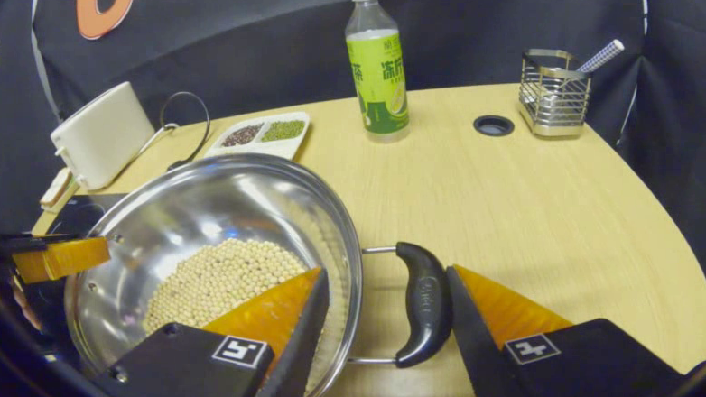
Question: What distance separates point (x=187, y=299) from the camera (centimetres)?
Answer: 22.2 cm.

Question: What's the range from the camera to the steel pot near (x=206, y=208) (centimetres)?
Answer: Estimated at 25.5 cm.

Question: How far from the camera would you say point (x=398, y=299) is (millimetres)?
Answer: The camera is 203 mm from point (x=398, y=299).

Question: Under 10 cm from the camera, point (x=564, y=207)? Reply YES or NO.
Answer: NO

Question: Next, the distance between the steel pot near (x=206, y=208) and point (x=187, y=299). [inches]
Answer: I'd say 4.0 in.

